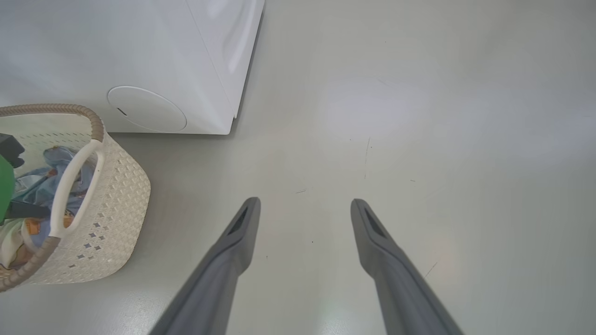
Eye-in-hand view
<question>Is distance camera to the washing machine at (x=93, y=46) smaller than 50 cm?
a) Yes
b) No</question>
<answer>a</answer>
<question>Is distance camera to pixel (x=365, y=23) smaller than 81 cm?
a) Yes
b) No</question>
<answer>a</answer>
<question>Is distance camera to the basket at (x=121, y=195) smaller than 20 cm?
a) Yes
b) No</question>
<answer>b</answer>
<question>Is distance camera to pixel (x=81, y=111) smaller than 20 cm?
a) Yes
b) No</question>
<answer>b</answer>
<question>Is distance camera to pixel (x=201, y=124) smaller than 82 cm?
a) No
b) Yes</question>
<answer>b</answer>
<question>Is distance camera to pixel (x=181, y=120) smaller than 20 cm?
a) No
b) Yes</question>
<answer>a</answer>
